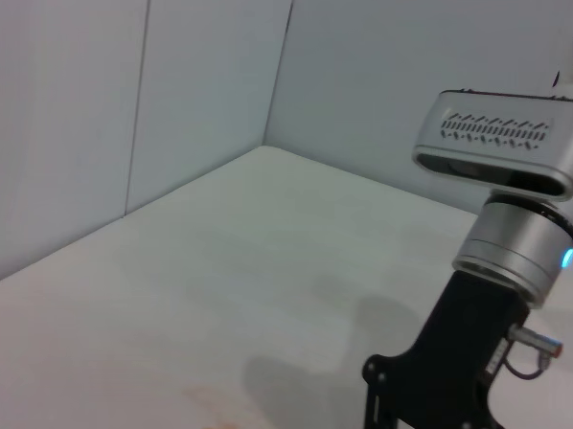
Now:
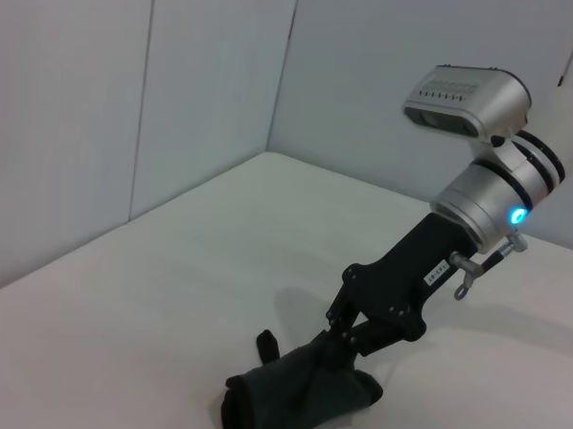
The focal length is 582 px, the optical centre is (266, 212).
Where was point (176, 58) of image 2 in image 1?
[173, 50]
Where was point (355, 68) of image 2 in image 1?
[353, 60]
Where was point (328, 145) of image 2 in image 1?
[325, 137]
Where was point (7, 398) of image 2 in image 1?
[2, 393]
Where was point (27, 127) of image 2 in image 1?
[22, 120]
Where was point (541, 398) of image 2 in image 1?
[536, 392]
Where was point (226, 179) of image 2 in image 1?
[223, 172]
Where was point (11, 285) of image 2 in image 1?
[7, 279]
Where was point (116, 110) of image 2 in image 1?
[112, 103]
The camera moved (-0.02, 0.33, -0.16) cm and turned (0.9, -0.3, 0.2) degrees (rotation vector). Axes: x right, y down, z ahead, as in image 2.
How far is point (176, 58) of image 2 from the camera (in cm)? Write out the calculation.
Match in image 1: (173, 50)
Lens distortion: small
Corrected for the turn = (173, 50) rotated by (-0.9, 0.3, -0.2) degrees = (176, 60)
Parallax in y = 60 - 58 = 2 px, too small to triangulate
Depth ≈ 64.0 cm
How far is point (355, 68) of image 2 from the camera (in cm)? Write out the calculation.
Match in image 1: (353, 60)
Lens distortion: small
Corrected for the turn = (353, 60) rotated by (-0.9, 0.3, -0.2) degrees = (355, 69)
Parallax in y = 69 - 68 = 1 px, too small to triangulate
Depth ≈ 88.8 cm
